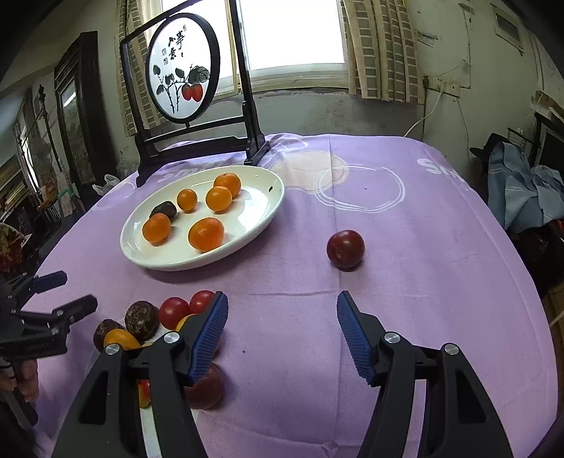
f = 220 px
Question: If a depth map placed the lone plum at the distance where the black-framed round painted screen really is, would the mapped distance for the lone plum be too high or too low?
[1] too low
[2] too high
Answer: 2

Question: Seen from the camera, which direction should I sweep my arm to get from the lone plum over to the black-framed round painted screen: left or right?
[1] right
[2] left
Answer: 2

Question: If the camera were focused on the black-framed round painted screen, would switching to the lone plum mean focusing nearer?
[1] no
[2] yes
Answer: 2

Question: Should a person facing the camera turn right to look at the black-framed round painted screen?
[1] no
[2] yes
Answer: 2

